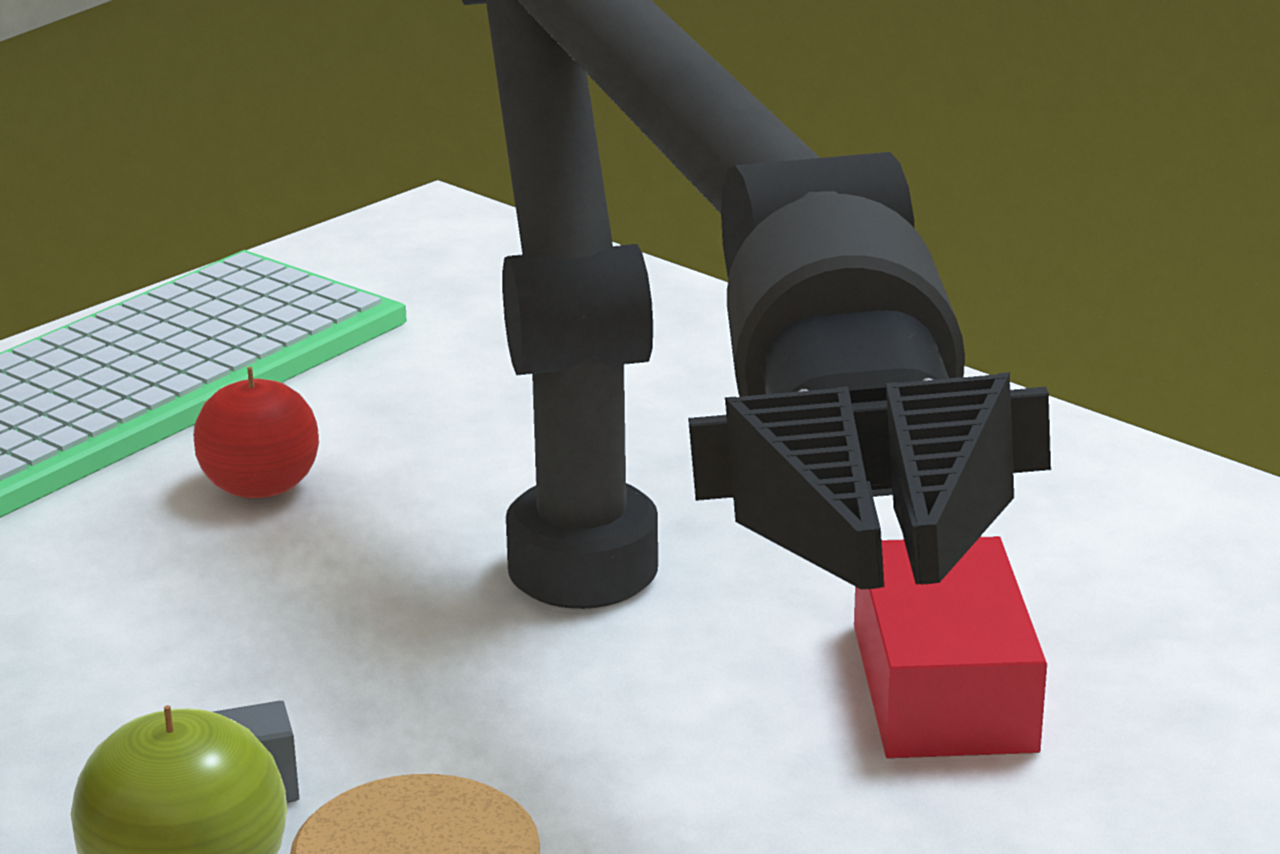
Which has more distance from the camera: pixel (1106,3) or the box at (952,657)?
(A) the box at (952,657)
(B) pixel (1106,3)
(B)
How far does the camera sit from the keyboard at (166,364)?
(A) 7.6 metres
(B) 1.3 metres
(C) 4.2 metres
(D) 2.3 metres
(B)
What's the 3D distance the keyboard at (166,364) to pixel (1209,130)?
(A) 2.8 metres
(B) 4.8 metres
(A)
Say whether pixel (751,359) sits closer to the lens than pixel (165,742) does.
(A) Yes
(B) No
(A)
